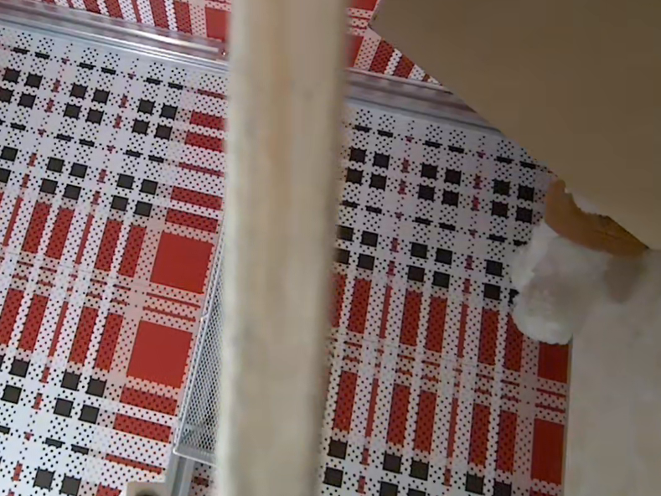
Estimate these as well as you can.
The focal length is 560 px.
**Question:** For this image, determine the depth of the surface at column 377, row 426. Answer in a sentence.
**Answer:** The surface at column 377, row 426 appears at a camera distance of 28.8in.

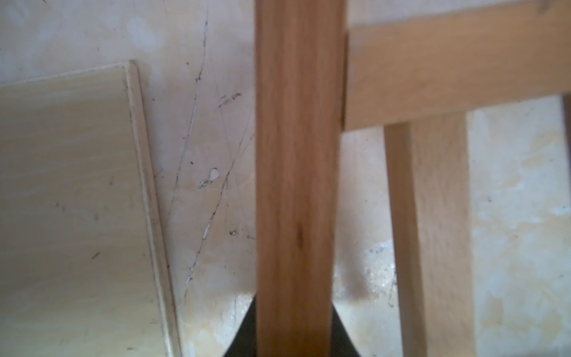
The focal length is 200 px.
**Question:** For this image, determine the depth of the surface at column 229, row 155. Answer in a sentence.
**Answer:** The surface at column 229, row 155 appears at a camera distance of 5.0in.

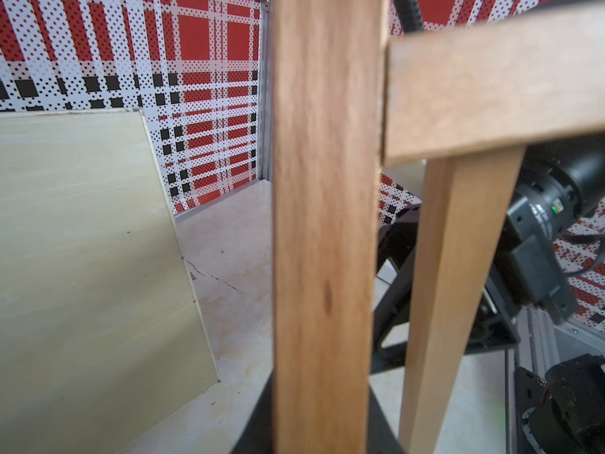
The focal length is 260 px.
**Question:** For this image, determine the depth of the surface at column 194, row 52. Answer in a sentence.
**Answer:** The surface at column 194, row 52 appears at a camera distance of 21.1in.

